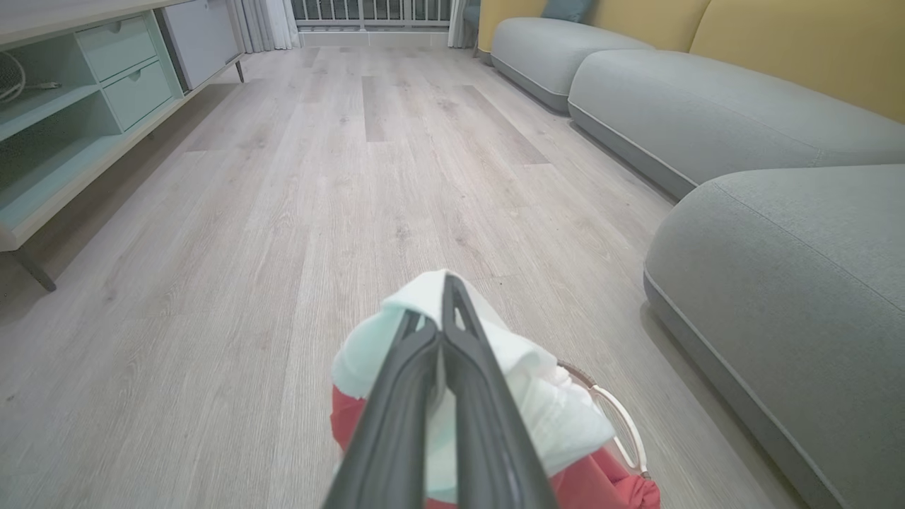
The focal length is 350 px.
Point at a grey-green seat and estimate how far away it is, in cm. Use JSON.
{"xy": [774, 266], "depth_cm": 48.0}
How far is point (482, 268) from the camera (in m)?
0.917
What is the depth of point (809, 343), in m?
0.436
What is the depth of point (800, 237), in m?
0.459
